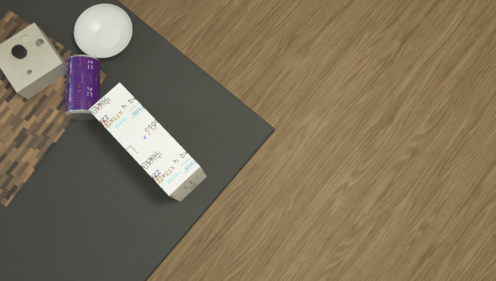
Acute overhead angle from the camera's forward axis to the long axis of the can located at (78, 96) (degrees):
6 deg
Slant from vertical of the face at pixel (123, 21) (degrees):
51 deg
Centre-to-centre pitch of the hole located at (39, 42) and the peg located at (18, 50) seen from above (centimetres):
4 cm
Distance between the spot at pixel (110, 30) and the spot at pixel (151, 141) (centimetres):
34 cm
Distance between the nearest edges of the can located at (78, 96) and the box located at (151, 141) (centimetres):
3 cm
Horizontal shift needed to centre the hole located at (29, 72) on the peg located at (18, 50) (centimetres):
5 cm
